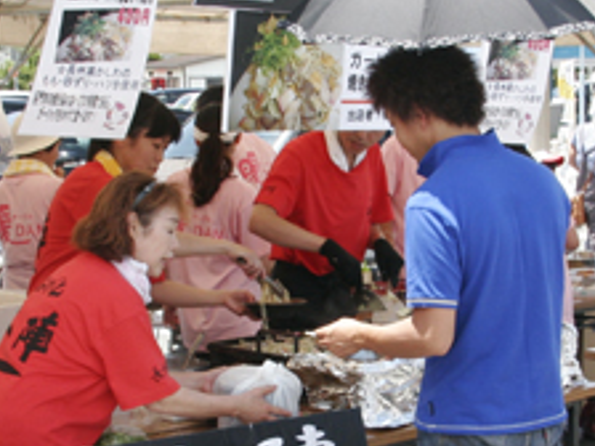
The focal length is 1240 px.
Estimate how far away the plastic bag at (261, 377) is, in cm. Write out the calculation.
Edge pixels: (214, 391), (298, 377)
True size ≈ 25.0 cm
Size in the image = √((298 - 214)² + (391 - 377)²) = 85 px
Depth = focal length × true size / size in the image = 1240 × 25.0 / 85 = 364.7 cm
